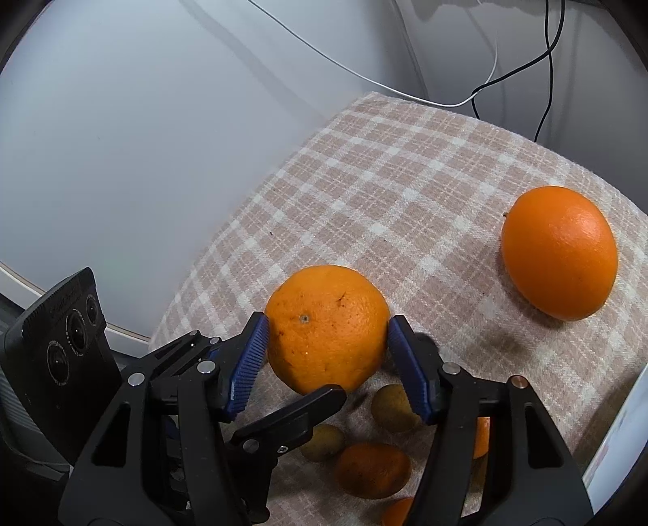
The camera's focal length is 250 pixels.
- Which is the far one, the surface at (187, 259) or the surface at (265, 464)?
[A] the surface at (265, 464) [B] the surface at (187, 259)
- B
- the depth at the surface at (482, 395)?
[A] 19.3 cm [B] 13.2 cm [C] 6.2 cm [D] 9.0 cm
- C
- Depth estimate for the surface at (264, 406), please.
[A] 15.5 cm [B] 10.2 cm
- A
- What's the range from the camera to the surface at (468, 199)?
[A] 32.8 cm [B] 15.7 cm
- B
